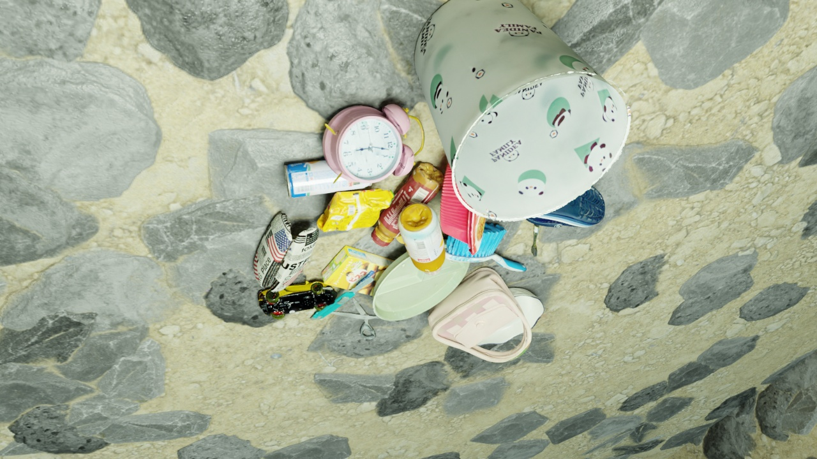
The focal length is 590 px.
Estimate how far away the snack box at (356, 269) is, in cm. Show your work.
Opposite edges: (321, 275), (392, 260)
Actual size across the line of sight ~ 14.3 cm
Size in pixels = sqrt((392 - 321)**2 + (275 - 260)**2) = 73 px
Depth = focal length * actual size / size in pixels = 590 * 14.3 / 73 = 115.6 cm
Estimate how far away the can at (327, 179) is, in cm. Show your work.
Opposite edges: (289, 194), (371, 183)
Actual size across the line of sight ~ 13.4 cm
Size in pixels = sqrt((371 - 289)**2 + (194 - 183)**2) = 83 px
Depth = focal length * actual size / size in pixels = 590 * 13.4 / 83 = 95.3 cm
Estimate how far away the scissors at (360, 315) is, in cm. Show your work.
Opposite edges: (336, 309), (374, 337)
Actual size across the line of sight ~ 10.7 cm
Size in pixels = sqrt((374 - 336)**2 + (337 - 309)**2) = 47 px
Depth = focal length * actual size / size in pixels = 590 * 10.7 / 47 = 134.3 cm
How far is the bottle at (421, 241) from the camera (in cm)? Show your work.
Opposite edges: (413, 203), (431, 272)
Actual size across the line of sight ~ 12.6 cm
Size in pixels = sqrt((431 - 413)**2 + (272 - 203)**2) = 71 px
Depth = focal length * actual size / size in pixels = 590 * 12.6 / 71 = 104.7 cm
